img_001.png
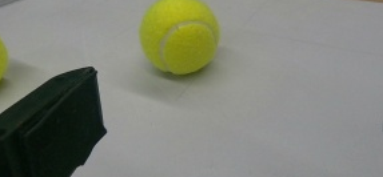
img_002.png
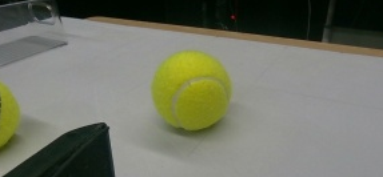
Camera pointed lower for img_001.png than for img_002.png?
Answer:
Yes
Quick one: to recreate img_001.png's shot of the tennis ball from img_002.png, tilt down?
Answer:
Yes
